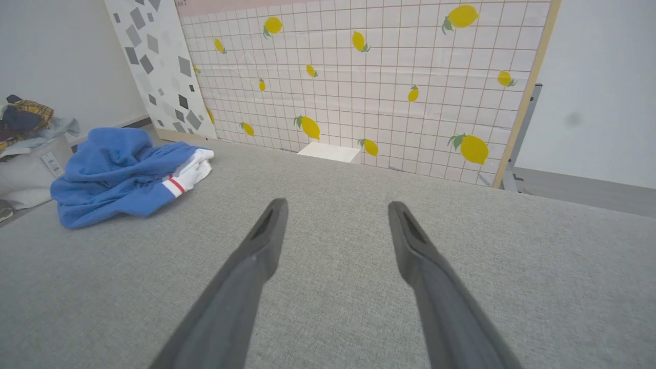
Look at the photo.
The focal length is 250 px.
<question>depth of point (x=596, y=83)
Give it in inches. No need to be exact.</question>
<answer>28 inches</answer>
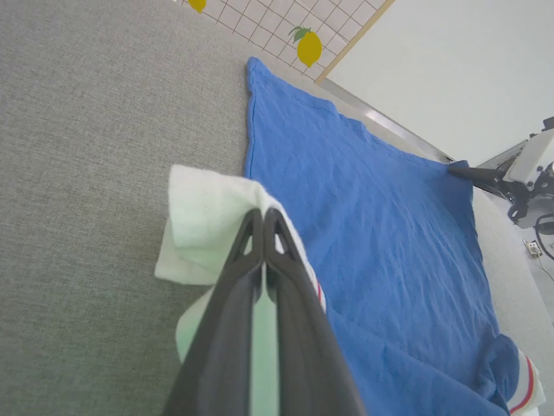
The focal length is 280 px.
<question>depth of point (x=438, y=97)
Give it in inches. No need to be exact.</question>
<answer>48 inches</answer>
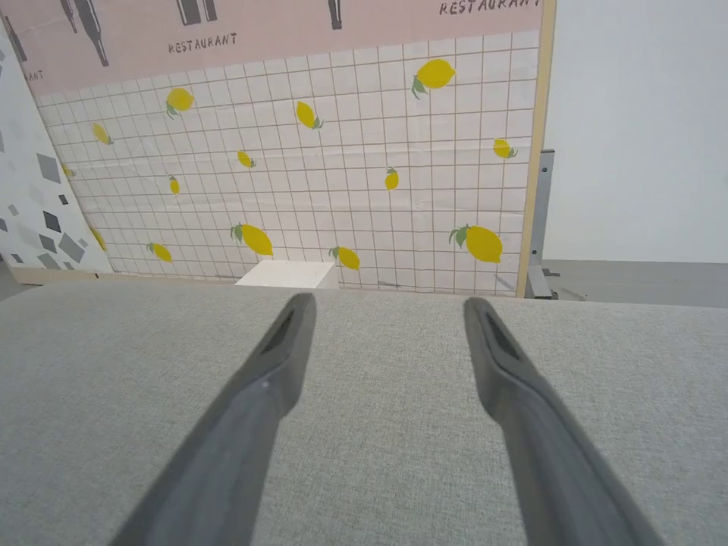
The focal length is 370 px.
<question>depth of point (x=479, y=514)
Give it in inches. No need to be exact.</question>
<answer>7 inches</answer>
